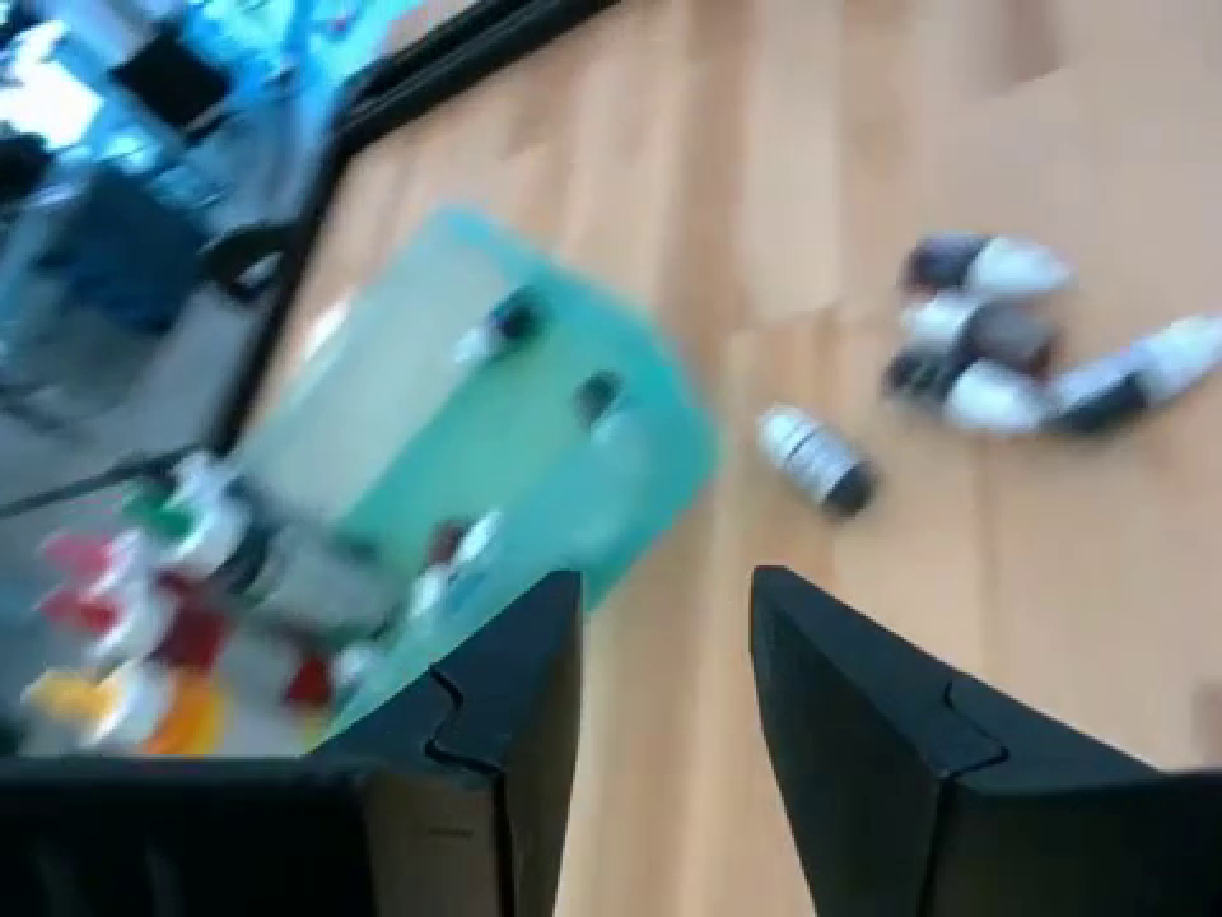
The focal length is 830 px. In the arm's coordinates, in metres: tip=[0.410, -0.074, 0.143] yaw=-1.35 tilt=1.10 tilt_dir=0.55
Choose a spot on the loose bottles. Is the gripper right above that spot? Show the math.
Loose bottles: pixel (999, 332)
Where the gripper would land: (955, 842)
Error right in the picture: about 0.053 m
Error up in the picture: about 0.133 m
Picture right, in the arm's axes = (cos(yaw), sin(yaw)) = (cos(-1.35), sin(-1.35)) = (0.219, -0.976)
Picture up, in the arm's axes = (-sin(yaw), cos(yaw)) = (0.976, 0.219)
Move = error right * picture right + error up * picture up = 0.053 * (0.219, -0.976) + 0.133 * (0.976, 0.219) = (0.141, -0.023) m
Goal = tip + move = (0.410, -0.074) + (0.141, -0.023) = (0.551, -0.097) m
Distance to move = sqrt(0.141^2 + (-0.023)^2) = 0.143 m
Lined up (within 0.02 m)? 0.143 >= 0.02, so no
